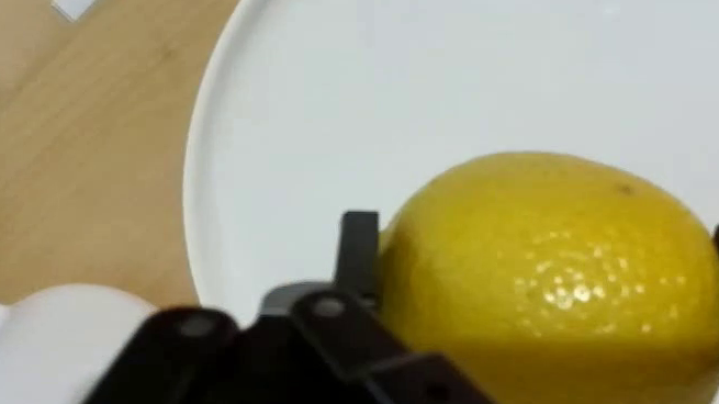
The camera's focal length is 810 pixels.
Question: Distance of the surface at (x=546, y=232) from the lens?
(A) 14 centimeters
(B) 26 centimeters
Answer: A

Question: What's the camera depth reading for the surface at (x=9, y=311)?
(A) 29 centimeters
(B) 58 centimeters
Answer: A

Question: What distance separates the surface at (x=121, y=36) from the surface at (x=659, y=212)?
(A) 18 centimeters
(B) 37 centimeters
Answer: A

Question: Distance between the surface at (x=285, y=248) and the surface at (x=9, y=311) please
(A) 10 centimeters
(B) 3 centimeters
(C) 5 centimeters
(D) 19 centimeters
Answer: A

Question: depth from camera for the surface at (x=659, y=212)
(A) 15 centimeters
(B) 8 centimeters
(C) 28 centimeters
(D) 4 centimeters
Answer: A

